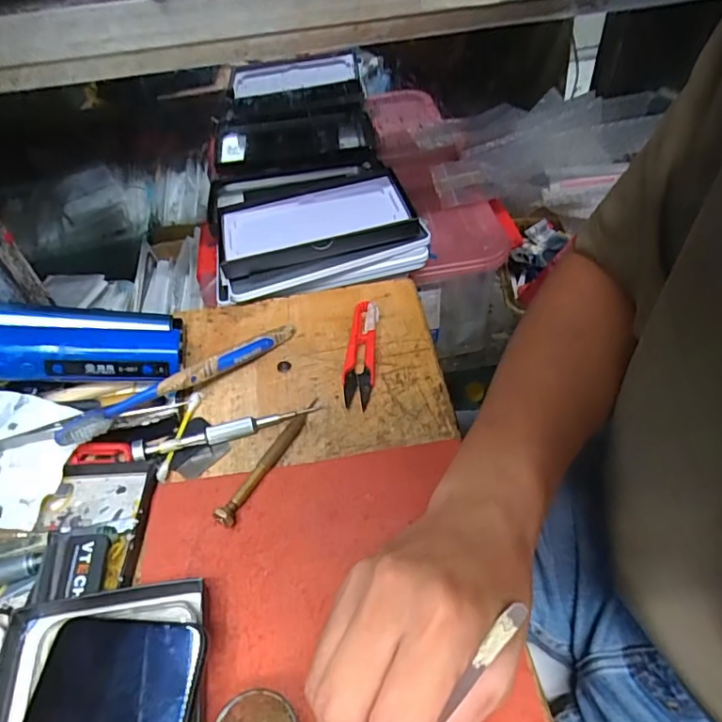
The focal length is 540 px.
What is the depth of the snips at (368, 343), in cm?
42.4
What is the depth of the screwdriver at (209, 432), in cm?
37.2
